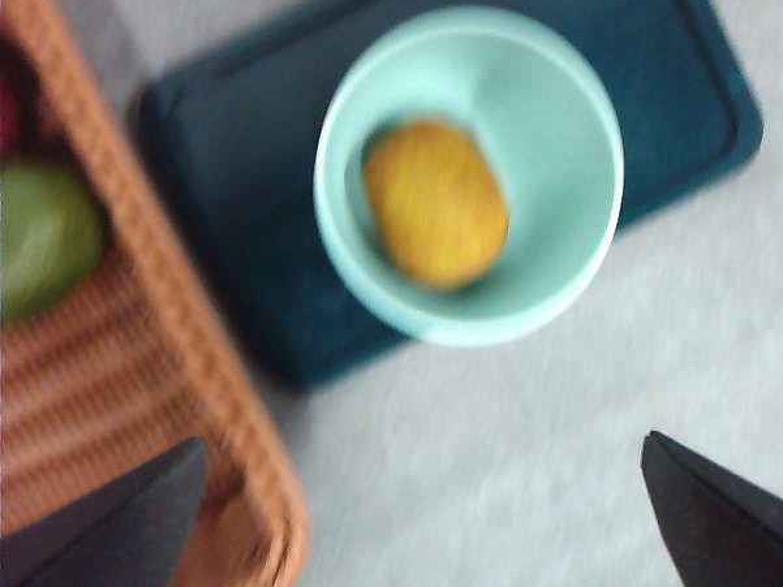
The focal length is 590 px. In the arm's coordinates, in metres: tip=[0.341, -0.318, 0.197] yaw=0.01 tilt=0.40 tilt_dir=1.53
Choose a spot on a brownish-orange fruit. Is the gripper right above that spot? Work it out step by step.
Brownish-orange fruit: pixel (437, 203)
Where the gripper would land: (421, 382)
Gap right in the picture: about 0.006 m
Gap up in the picture: about 0.078 m
Picture right, in the arm's axes = (cos(yaw), sin(yaw)) = (cos(0.01), sin(0.01)) = (1.000, 0.010)
Picture up, in the arm's axes = (-sin(yaw), cos(yaw)) = (-0.010, 1.000)
Move = gap right * picture right + gap up * picture up = 0.006 * (1.000, 0.010) + 0.078 * (-0.010, 1.000) = (0.005, 0.078) m
Target = tip + move = (0.341, -0.318) + (0.005, 0.078) = (0.346, -0.240) m
Length of the move = sqrt(0.005^2 + 0.078^2) = 0.078 m
Lined up (within 0.02 m)? 0.078 >= 0.02, so no
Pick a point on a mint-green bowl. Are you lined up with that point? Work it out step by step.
Mint-green bowl: pixel (560, 126)
Where the gripper would land: (421, 382)
Gap right in the picture: about 0.060 m
Gap up in the picture: about 0.114 m
Picture right, in the arm's axes = (cos(yaw), sin(yaw)) = (cos(0.01), sin(0.01)) = (1.000, 0.010)
Picture up, in the arm's axes = (-sin(yaw), cos(yaw)) = (-0.010, 1.000)
Move = gap right * picture right + gap up * picture up = 0.060 * (1.000, 0.010) + 0.114 * (-0.010, 1.000) = (0.059, 0.115) m
Target = tip + move = (0.341, -0.318) + (0.059, 0.115) = (0.400, -0.203) m
Length of the move = sqrt(0.059^2 + 0.115^2) = 0.129 m
Lined up (within 0.02 m)? 0.129 >= 0.02, so no
